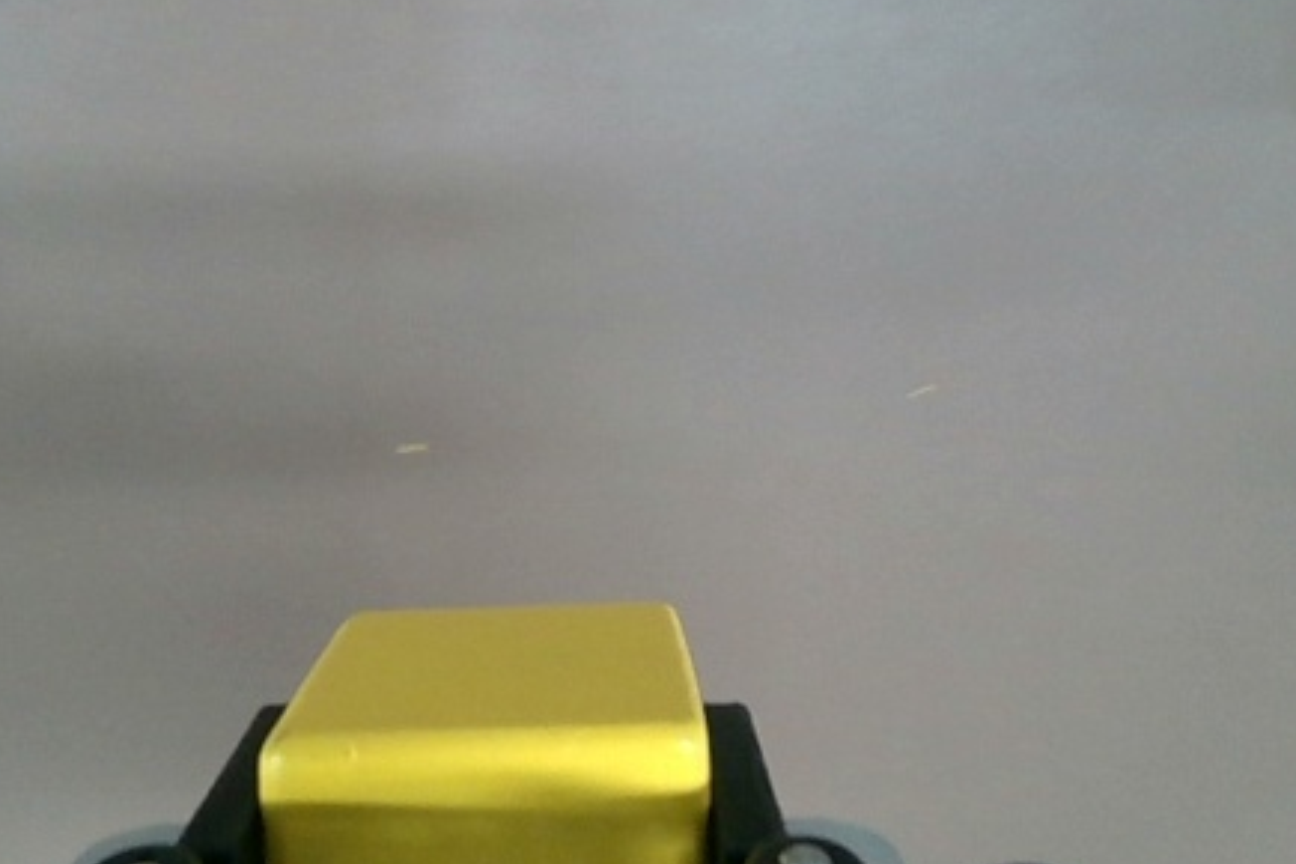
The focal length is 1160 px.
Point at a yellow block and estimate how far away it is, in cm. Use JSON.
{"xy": [484, 779], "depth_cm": 12.5}
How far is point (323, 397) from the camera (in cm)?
55.6
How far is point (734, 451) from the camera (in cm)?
55.5
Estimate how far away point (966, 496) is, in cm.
55.6
